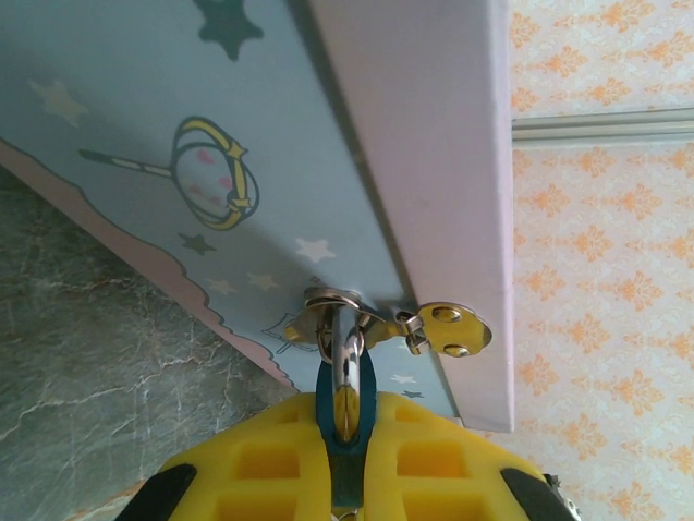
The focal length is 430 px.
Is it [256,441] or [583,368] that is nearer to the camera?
[256,441]

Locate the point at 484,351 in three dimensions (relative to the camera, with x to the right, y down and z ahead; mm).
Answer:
(30, 20, 94)

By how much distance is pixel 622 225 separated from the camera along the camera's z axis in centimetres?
65.7

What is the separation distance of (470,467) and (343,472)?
22 millimetres

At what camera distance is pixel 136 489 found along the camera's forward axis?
11.2cm

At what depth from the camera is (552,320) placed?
648 mm

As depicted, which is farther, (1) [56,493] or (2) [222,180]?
(1) [56,493]

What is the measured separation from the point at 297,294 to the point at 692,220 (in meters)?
0.745

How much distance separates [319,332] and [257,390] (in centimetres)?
8.4

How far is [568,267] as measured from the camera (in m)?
0.666

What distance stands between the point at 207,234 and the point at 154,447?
0.247ft

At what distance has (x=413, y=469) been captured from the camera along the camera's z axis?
0.234 feet

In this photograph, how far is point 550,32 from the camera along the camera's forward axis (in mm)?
569

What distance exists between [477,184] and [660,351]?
68.7cm

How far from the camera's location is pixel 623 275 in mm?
635

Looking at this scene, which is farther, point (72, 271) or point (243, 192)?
point (72, 271)

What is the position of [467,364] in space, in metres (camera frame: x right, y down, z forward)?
(0.029, 0.025, 0.104)

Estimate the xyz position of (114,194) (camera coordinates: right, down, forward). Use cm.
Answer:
(-3.8, -1.1, 7.0)

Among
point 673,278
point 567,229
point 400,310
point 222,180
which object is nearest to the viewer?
point 222,180

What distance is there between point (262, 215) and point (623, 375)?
679 millimetres

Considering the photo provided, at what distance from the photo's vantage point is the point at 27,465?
0.284ft

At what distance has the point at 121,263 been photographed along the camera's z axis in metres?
0.103

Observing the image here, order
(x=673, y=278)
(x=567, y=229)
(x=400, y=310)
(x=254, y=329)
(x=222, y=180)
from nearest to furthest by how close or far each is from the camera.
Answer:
(x=222, y=180), (x=400, y=310), (x=254, y=329), (x=673, y=278), (x=567, y=229)
